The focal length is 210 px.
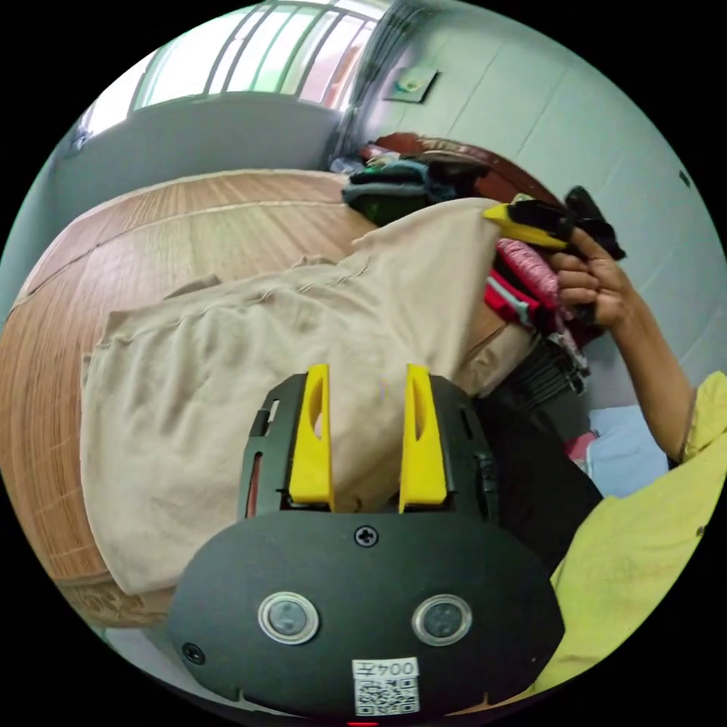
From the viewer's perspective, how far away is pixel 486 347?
1.827 ft

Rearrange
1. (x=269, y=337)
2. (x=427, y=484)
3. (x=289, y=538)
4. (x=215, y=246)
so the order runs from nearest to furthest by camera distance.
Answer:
(x=289, y=538)
(x=427, y=484)
(x=269, y=337)
(x=215, y=246)

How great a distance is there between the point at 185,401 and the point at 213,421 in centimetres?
4.2

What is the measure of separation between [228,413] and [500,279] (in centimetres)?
101.2

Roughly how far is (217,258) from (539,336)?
137.8 centimetres

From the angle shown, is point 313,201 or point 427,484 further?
point 313,201

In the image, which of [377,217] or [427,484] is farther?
[377,217]

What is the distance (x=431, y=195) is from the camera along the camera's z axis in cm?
78.4

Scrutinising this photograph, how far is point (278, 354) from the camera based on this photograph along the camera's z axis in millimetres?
292

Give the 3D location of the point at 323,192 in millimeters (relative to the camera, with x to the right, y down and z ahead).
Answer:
(-236, -1001, 944)

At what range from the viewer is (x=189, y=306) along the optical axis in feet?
0.82

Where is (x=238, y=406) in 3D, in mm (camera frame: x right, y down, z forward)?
(-154, 43, 232)

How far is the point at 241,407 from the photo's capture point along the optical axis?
233mm

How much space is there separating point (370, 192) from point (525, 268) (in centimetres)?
73.1

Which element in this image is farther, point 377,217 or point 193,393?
point 377,217

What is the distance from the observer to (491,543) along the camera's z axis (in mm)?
42

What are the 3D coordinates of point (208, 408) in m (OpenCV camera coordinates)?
(-0.181, 0.044, 0.206)

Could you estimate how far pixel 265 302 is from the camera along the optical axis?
31.4cm

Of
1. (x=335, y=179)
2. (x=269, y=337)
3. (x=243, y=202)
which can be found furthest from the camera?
(x=335, y=179)

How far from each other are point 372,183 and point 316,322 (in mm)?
843

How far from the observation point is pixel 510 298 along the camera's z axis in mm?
703

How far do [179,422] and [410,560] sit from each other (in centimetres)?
25.6

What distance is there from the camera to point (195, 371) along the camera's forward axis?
0.713ft
